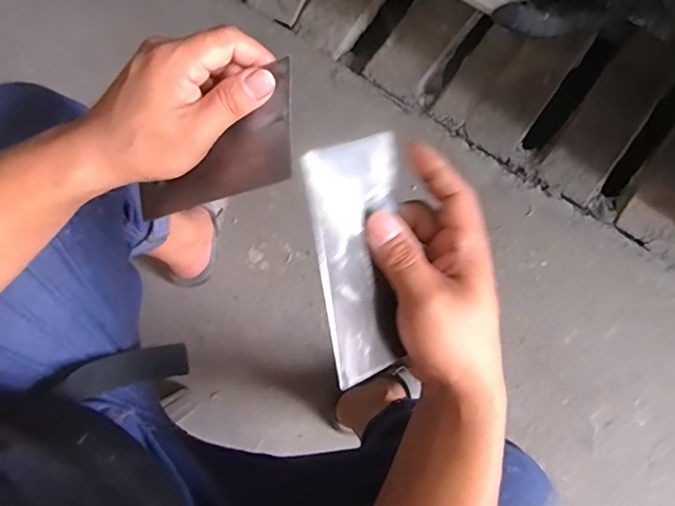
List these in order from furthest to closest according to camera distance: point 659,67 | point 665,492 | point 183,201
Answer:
point 659,67 → point 665,492 → point 183,201

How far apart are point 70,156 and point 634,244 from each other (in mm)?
854

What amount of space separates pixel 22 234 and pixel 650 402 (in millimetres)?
867

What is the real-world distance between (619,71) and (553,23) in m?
0.372

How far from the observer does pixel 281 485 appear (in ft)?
1.545

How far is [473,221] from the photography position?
304 mm

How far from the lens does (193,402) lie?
0.806 m

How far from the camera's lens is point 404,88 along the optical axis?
0.972 meters

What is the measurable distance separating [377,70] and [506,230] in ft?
1.287

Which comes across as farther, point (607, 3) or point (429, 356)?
point (607, 3)

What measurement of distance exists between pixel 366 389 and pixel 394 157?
542 mm

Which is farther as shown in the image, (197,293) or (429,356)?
(197,293)

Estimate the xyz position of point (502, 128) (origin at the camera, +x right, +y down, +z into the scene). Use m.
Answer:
(0.298, -0.223, 0.940)

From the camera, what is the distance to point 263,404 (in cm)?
85.0

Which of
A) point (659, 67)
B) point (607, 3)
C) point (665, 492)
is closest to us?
point (607, 3)

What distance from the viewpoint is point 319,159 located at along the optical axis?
0.281 metres

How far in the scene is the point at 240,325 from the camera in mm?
871

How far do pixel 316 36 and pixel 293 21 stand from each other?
0.050 m

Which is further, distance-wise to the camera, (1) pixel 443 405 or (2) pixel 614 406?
(2) pixel 614 406

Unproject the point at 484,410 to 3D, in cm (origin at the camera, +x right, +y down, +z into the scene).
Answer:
(8.2, 8.9, 29.4)

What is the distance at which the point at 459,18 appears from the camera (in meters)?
0.973

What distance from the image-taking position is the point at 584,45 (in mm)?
941

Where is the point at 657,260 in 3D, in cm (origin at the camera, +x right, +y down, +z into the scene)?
(53.1, 1.3, 85.6)
